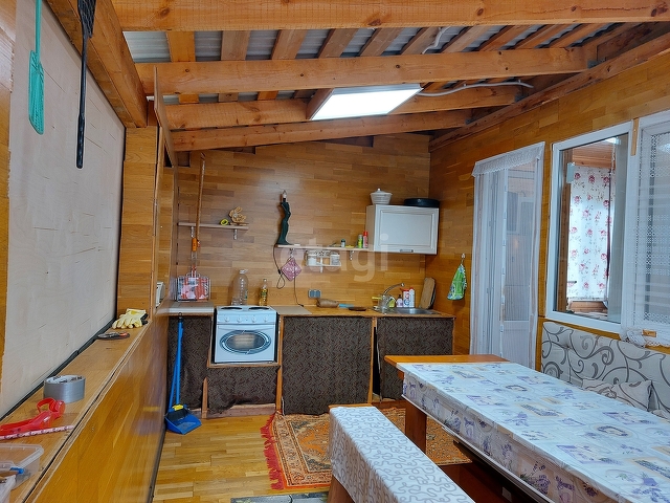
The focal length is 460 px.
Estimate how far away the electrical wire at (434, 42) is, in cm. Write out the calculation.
Edges: (420, 53), (449, 26)
True size: about 22.5 cm
Size in the image = sqrt((449 - 420)^2 + (53 - 26)^2) = 40 px
Distance = focal length * true size / size in the image = 460 * 22.5 / 40 = 258.8 cm
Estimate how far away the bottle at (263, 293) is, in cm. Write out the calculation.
Edges: (264, 278), (263, 306)
True size: about 27.6 cm
Size in the image = sqrt((264 - 263)^2 + (306 - 278)^2) = 28 px
Distance = focal length * true size / size in the image = 460 * 27.6 / 28 = 453.4 cm
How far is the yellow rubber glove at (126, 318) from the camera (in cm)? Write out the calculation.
Edges: (112, 324), (143, 324)
True size: about 14.1 cm
Size in the image = 143 - 112 = 31 px
Distance = focal length * true size / size in the image = 460 * 14.1 / 31 = 209.2 cm
